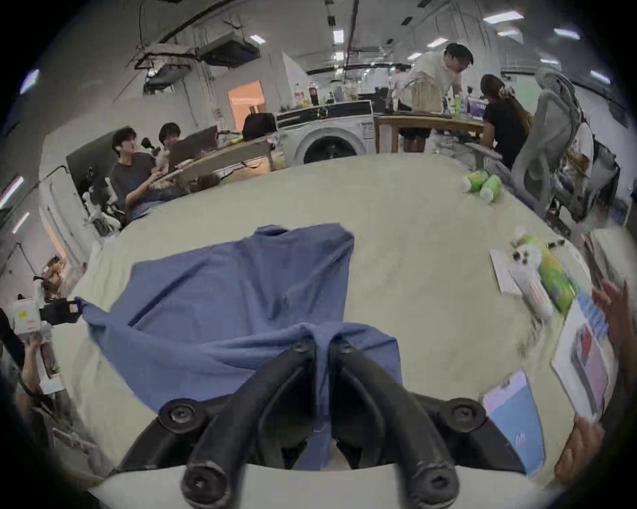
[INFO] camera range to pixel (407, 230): 33 cm.
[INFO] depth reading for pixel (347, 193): 50 cm.
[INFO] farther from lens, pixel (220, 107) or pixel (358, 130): Pixel (220, 107).
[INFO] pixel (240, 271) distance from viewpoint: 31 cm.
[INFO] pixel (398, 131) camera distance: 97 cm.
